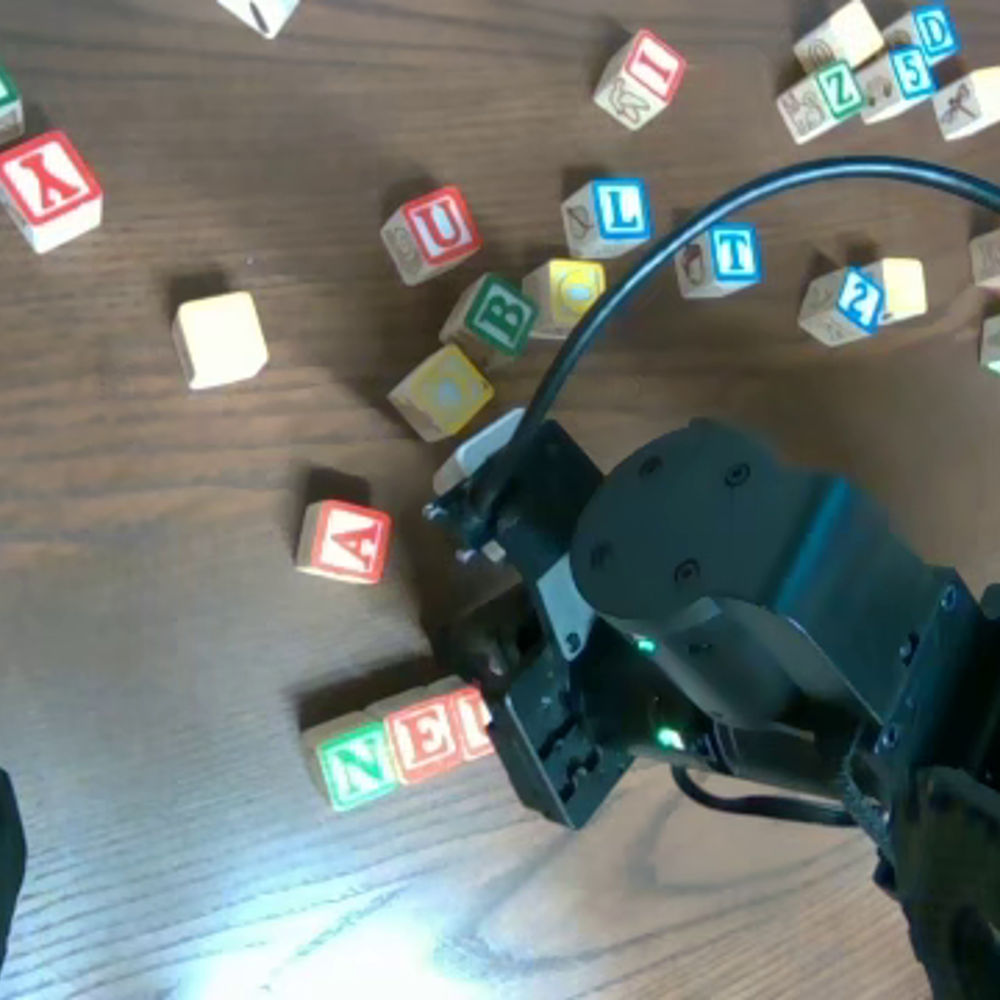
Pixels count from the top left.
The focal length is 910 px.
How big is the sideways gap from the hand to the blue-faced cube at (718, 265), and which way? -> 136 mm to the right.
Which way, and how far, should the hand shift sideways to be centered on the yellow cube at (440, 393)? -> 5 mm to the left.
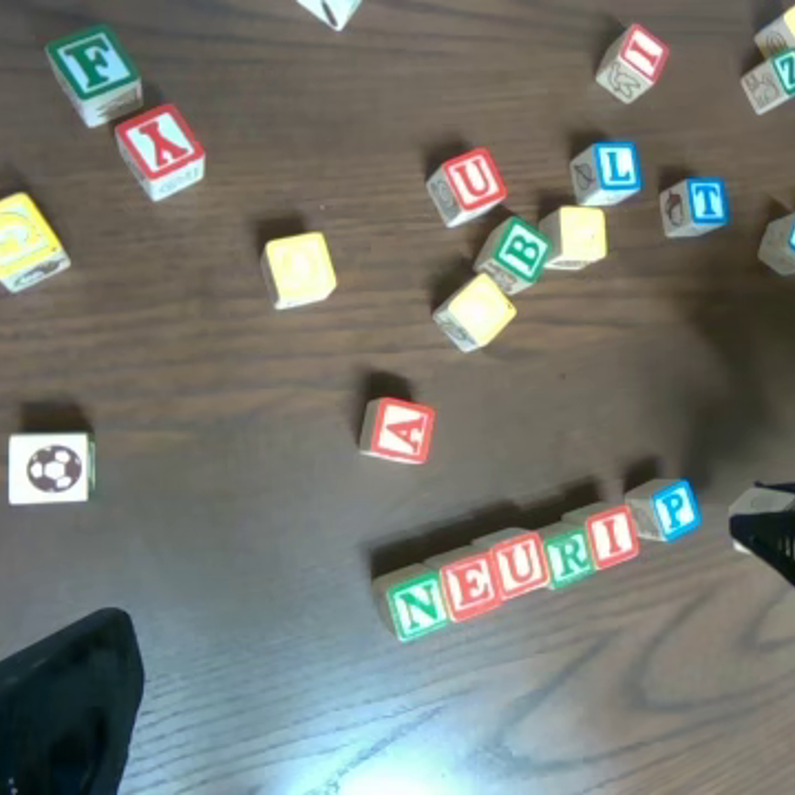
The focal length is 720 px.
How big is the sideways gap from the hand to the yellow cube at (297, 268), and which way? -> 94 mm to the left.
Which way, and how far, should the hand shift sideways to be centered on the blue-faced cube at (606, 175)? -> 75 mm to the right.
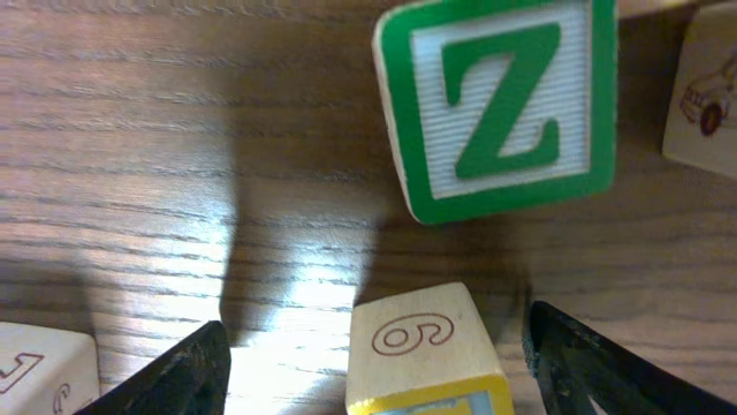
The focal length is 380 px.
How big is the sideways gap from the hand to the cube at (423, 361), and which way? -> 12 mm to the right.
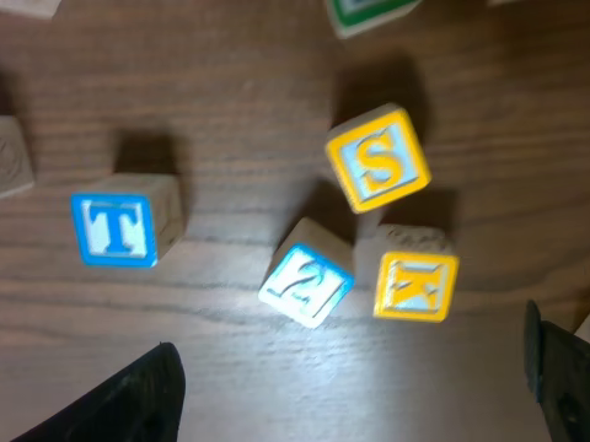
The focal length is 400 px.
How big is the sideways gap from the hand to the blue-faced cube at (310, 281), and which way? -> 13 mm to the left.
